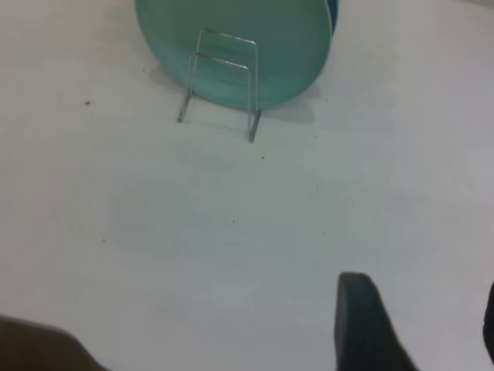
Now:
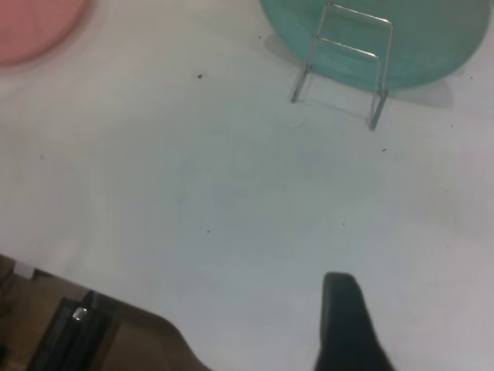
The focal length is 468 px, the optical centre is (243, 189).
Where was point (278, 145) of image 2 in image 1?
[168, 159]
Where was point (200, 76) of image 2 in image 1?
[87, 103]
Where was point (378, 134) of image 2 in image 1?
[256, 144]
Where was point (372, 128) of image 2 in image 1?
[251, 140]
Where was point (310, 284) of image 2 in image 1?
[208, 277]
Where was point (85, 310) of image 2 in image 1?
out of view
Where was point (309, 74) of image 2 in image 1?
[191, 99]
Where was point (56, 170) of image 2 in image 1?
out of view
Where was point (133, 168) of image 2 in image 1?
[20, 188]
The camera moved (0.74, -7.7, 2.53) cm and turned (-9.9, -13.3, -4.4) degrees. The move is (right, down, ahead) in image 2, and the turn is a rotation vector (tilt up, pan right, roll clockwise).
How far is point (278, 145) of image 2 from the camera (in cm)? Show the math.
Same point in image 1: (168, 159)
Lens distortion: small
Corrected for the turn = (168, 159) rotated by (9.9, 13.3, 4.4) degrees = (283, 75)
Disparity in y = 75 − 145 = -70 px
Pixels from centre = 75 − 189 = -114 px
Depth = (focal length × move down − pixels from centre × move ahead) ÷ disparity = (468 × (-7.7) − (-114) × 2.53) ÷ (-70) = (-3603.6 − (-288.42)) ÷ (-70) = -3315.18 ÷ (-70) = 47.4 cm
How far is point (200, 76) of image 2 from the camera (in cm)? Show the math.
Same point in image 1: (87, 103)
Lens distortion: small
Corrected for the turn = (87, 103) rotated by (9.9, 13.3, 4.4) degrees = (207, 14)
Disparity in y = 14 − 76 = -62 px
Pixels from centre = 14 − 189 = -175 px
Depth = (focal length × move down − pixels from centre × move ahead) ÷ disparity = (468 × (-7.7) − (-175) × 2.53) ÷ (-62) = (-3603.6 − (-442.75)) ÷ (-62) = -3160.85 ÷ (-62) = 51.0 cm
